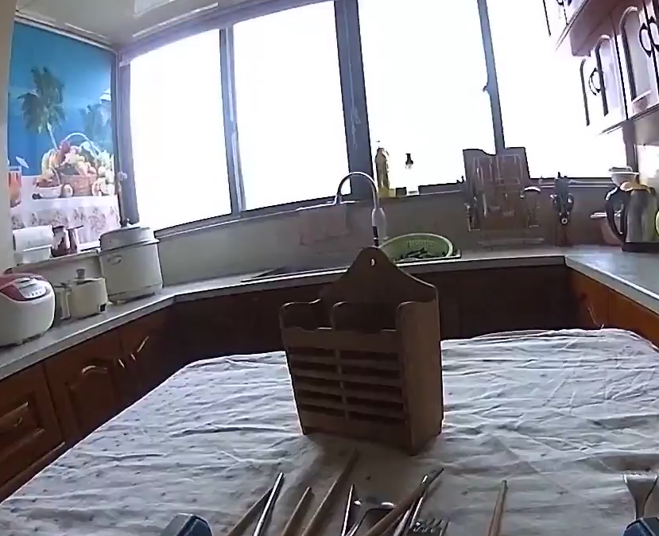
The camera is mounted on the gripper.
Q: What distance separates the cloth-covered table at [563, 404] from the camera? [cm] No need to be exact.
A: Close to 46 cm.
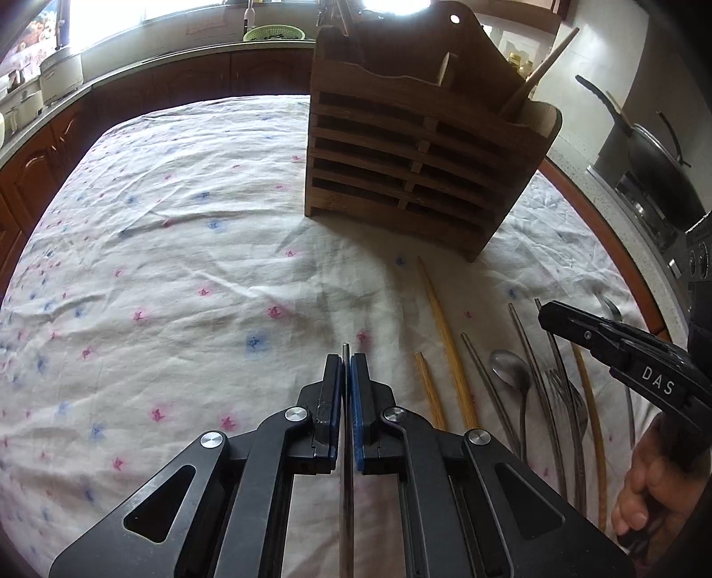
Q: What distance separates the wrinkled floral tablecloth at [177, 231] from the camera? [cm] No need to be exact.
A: Close to 17 cm.
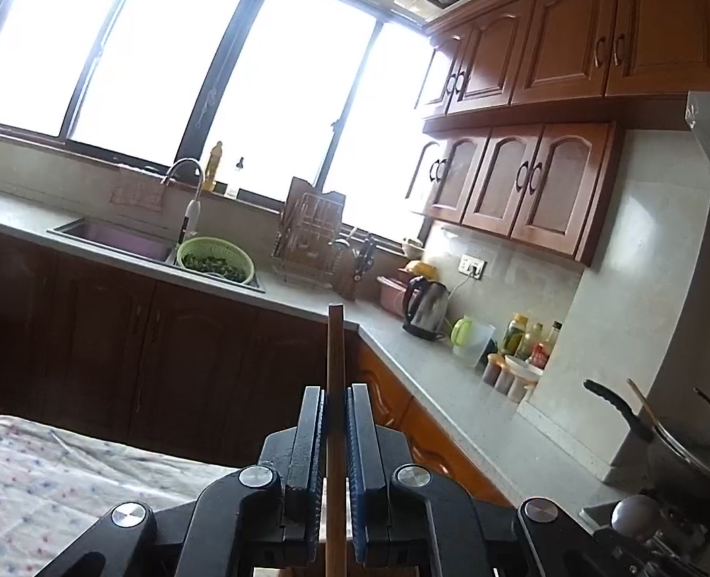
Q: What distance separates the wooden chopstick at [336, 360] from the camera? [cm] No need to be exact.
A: Close to 13 cm.
